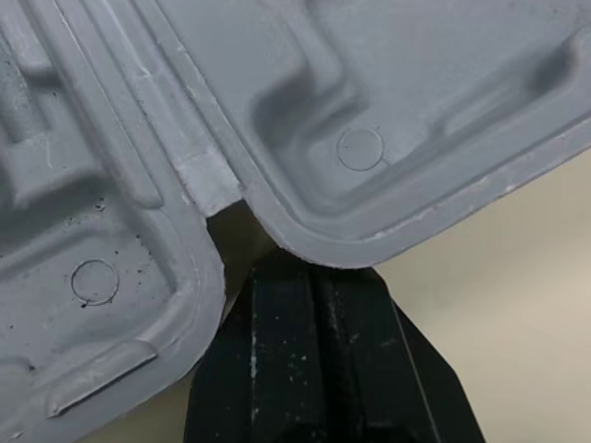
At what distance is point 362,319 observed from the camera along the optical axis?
68mm

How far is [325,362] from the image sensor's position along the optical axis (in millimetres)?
68

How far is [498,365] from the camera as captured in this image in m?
0.107

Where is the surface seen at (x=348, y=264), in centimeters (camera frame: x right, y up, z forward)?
(0.7, -0.6, 7.3)

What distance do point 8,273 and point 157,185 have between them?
0.109 ft

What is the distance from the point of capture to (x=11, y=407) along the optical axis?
72 mm

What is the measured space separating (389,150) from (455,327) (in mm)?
38

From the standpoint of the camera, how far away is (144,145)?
0.078m

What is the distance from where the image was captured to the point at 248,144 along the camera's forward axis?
81 millimetres

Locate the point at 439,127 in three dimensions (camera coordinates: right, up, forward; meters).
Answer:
(0.025, 0.017, 0.093)

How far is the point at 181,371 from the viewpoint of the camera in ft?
0.228

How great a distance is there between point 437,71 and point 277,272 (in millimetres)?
49

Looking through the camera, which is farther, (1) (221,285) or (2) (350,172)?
(2) (350,172)

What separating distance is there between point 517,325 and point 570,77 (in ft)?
0.170

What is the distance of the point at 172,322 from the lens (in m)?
0.070

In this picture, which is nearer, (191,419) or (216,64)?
(191,419)

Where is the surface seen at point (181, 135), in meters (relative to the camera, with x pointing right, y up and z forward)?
(-0.017, 0.013, 0.079)

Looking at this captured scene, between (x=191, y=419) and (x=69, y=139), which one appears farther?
(x=69, y=139)

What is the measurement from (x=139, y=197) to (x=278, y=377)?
0.036 metres

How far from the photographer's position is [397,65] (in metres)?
0.096

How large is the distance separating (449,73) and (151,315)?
2.64 inches
